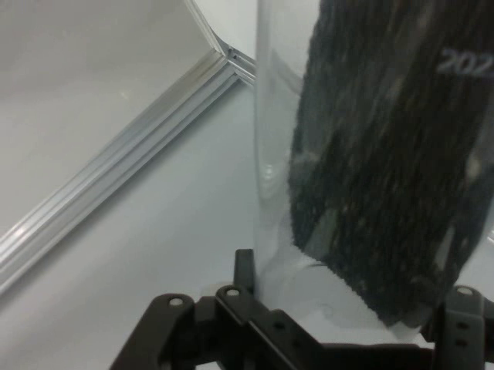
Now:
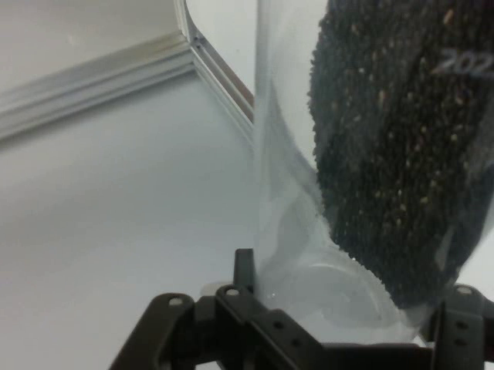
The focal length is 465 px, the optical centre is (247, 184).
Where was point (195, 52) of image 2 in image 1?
[233, 63]
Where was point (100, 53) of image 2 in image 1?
[152, 97]
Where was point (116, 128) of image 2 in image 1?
[189, 160]
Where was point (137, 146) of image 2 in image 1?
[213, 170]
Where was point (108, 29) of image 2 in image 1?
[151, 73]
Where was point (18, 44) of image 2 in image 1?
[83, 117]
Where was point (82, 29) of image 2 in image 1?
[130, 82]
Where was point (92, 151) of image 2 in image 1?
[176, 189]
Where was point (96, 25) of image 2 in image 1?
[140, 73]
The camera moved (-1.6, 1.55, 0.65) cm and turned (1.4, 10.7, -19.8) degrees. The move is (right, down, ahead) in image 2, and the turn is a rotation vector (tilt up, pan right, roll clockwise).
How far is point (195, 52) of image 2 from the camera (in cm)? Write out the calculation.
Same point in image 1: (233, 63)
Lens distortion: small
Corrected for the turn = (233, 63) rotated by (-1.4, -10.7, 19.8) degrees = (187, 61)
Shift in y = 61 − 52 = 9 px, too small to triangulate
Depth by eye ≈ 94.1 cm
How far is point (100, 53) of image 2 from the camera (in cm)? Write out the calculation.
Same point in image 1: (152, 97)
Lens distortion: small
Corrected for the turn = (152, 97) rotated by (-1.4, -10.7, 19.8) degrees = (95, 61)
Shift in y = 61 − 53 = 8 px, too small to triangulate
Depth by eye ≈ 105.2 cm
